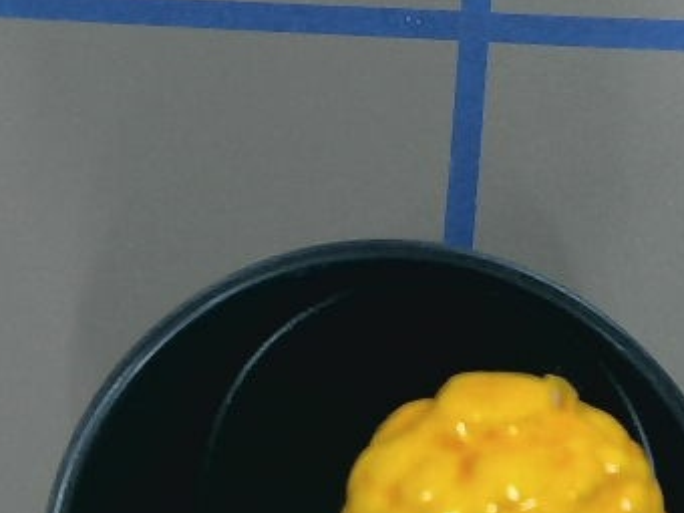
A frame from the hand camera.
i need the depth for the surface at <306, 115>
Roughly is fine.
318 mm
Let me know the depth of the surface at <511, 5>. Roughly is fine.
304 mm
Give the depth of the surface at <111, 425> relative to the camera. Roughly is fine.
243 mm
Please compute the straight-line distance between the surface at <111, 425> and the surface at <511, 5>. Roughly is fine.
182 mm
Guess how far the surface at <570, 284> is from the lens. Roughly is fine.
301 mm
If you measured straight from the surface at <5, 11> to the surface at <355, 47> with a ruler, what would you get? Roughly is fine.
128 mm
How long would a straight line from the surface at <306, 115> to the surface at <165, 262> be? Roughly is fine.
71 mm
